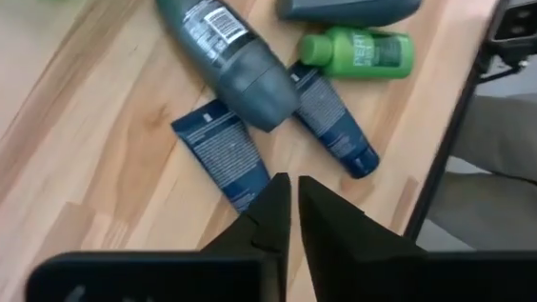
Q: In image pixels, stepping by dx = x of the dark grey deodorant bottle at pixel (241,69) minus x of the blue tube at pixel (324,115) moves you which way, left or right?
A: left
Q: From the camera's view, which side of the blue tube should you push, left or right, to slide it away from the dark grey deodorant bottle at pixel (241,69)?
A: left
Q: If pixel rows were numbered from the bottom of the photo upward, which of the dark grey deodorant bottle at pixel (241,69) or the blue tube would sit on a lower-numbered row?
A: the blue tube
